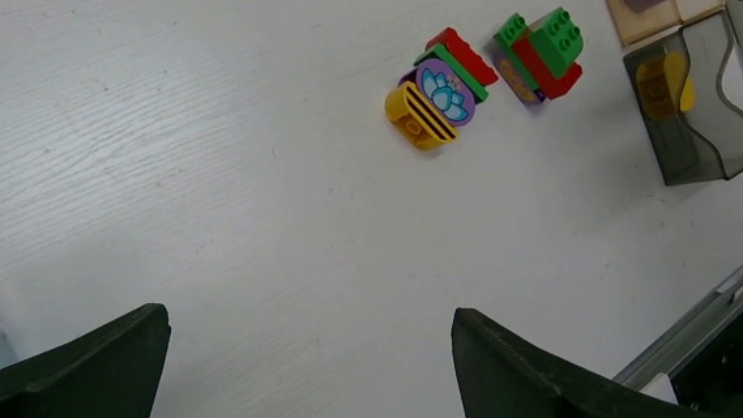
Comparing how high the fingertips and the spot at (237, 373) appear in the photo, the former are higher.
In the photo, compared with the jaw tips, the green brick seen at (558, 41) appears higher.
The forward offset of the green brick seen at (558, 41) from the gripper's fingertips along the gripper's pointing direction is 33.4 cm.
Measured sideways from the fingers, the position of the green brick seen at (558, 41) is 19.8 cm right.
